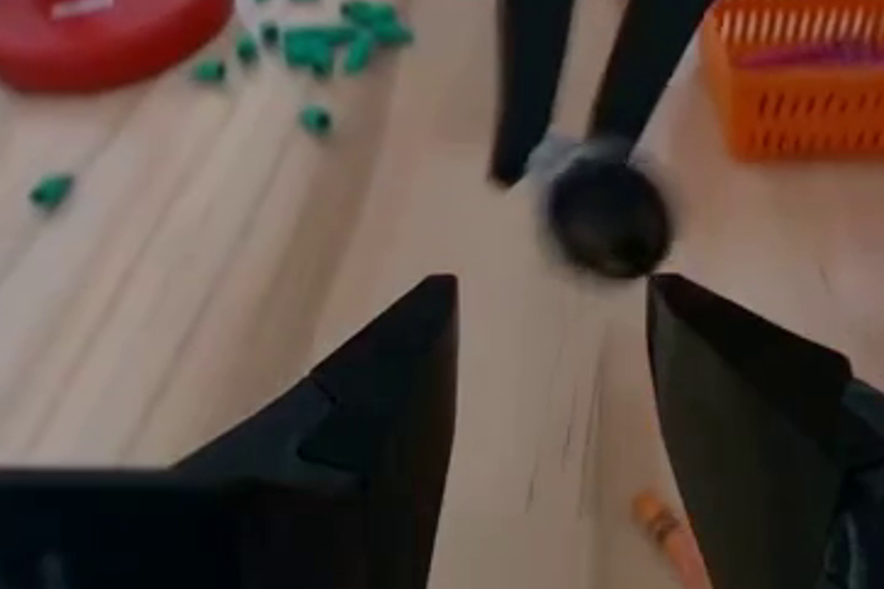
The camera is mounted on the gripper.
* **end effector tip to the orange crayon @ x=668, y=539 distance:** 0.167m
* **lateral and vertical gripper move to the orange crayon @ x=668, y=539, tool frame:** 0.043m to the right, 0.131m down
